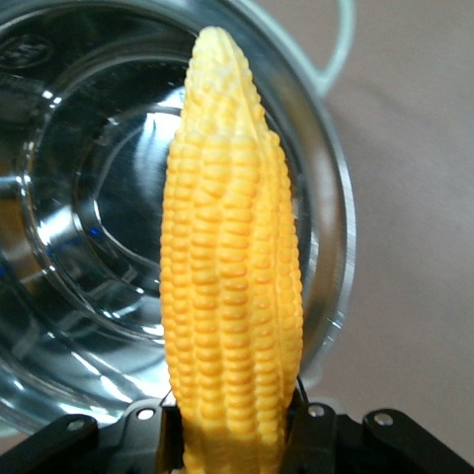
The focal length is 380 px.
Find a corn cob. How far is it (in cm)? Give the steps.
Location: (231, 295)
Endpoints: (160, 250), (297, 250)
Apparent size = 297 − 160 = 137 px
Actual size ≈ 4.1 cm
Depth = focal length × actual size / apparent size = 380 × 4.1 / 137 = 11.4 cm
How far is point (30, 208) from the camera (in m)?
0.275
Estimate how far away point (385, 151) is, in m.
0.273
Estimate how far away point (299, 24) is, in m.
0.260
